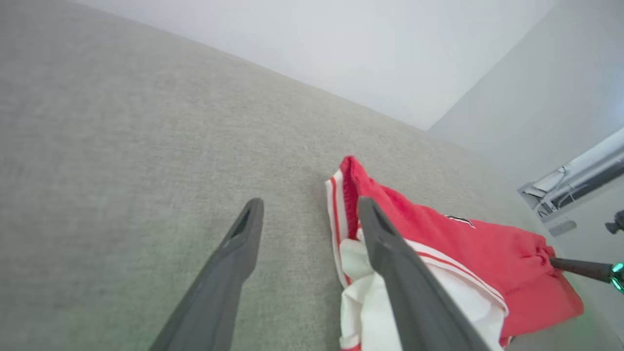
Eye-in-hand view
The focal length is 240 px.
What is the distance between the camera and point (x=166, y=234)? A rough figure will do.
about 140 mm
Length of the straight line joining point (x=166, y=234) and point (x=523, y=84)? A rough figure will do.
about 969 mm
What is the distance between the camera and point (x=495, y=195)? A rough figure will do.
about 435 mm
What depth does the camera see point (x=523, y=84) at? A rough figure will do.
about 707 mm
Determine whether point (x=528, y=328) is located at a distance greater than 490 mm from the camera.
nope
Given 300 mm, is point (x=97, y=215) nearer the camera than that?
yep
